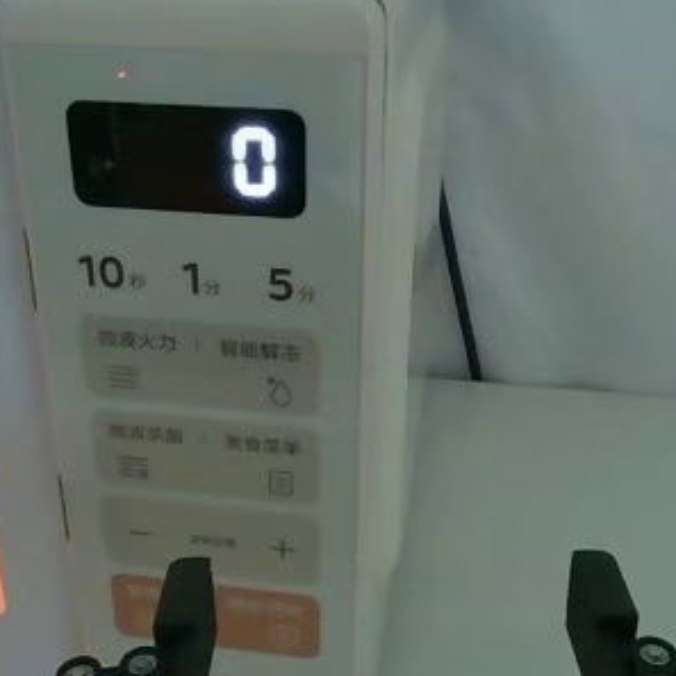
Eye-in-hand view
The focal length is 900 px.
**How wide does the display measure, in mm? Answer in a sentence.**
It measures about 23 millimetres.

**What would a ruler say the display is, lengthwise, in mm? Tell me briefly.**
51 millimetres.

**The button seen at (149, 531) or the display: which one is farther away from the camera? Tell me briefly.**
The button.

